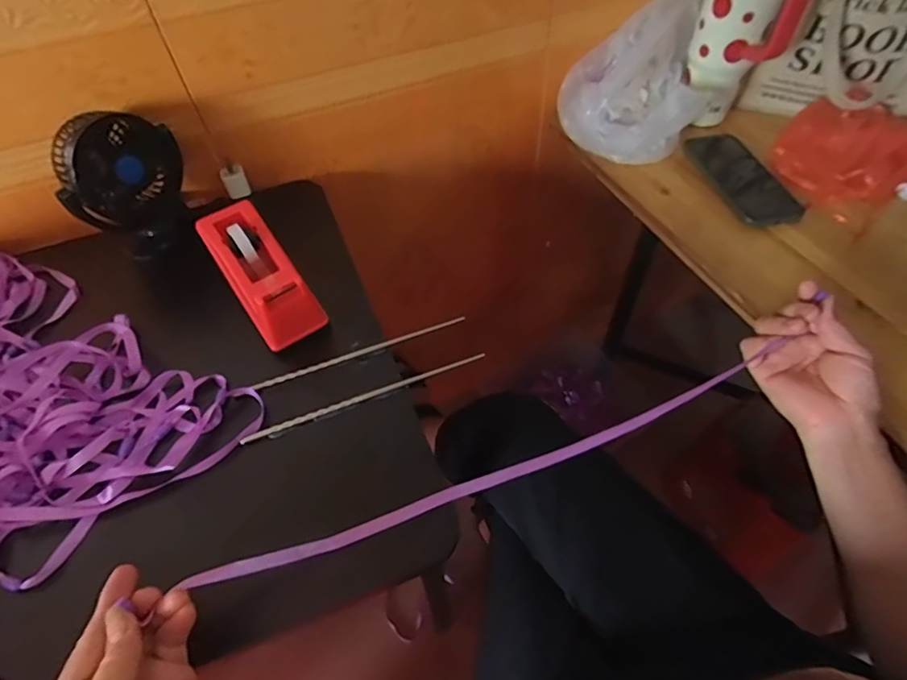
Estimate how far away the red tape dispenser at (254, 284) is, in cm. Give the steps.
Endpoints: (221, 209), (303, 339)
Real size ≈ 15.0 cm
Size in pixels = sqrt((303 - 221)^2 + (339 - 209)^2) = 154 px
Focal length ≈ 510 px
Depth = focal length * real size / size in pixels = 510 * 15.0 / 154 = 49.7 cm
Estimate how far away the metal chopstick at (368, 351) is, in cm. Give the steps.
Endpoints: (252, 389), (465, 316)
Real size ≈ 21.1 cm
Size in pixels = sqrt((465 - 252)^2 + (389 - 316)^2) = 225 px
Depth = focal length * real size / size in pixels = 510 * 21.1 / 225 = 47.8 cm
